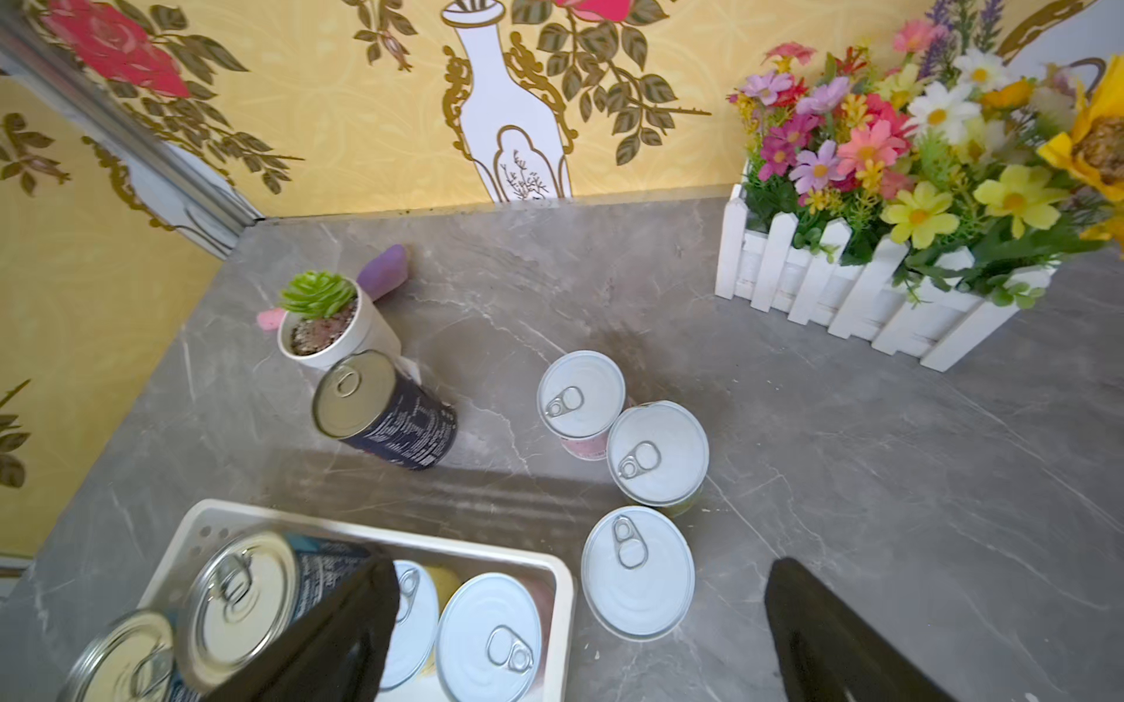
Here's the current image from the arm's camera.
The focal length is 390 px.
For a two-finger grasp, how wide is the metal-topped can at pixel (638, 564) (m)?
=> 0.075
For a two-finger grasp, how wide is the blue-labelled can at pixel (372, 408) (m)?
=> 0.070
Which is closer to where the photo was taken from, the metal-topped can at pixel (638, 564) or the blue-labelled can at pixel (372, 408)?
=> metal-topped can
how far is the metal-topped can at pixel (638, 564) from the blue-labelled can at pixel (372, 408) in real life
(Unit: m)
=> 0.229
